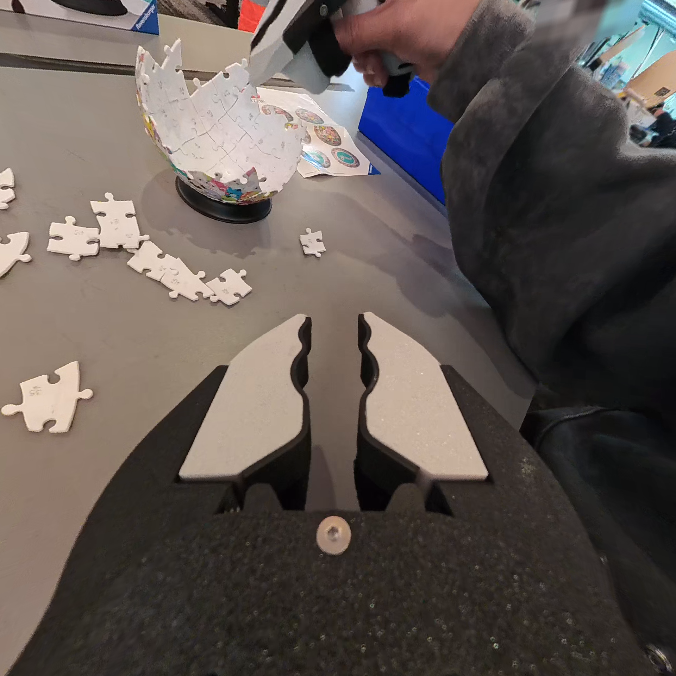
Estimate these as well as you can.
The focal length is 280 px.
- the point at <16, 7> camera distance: 31.0 cm
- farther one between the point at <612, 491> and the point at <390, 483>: the point at <612, 491>
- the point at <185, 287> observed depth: 21.8 cm
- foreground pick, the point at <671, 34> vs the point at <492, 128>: the point at <492, 128>
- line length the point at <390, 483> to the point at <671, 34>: 556.8 cm
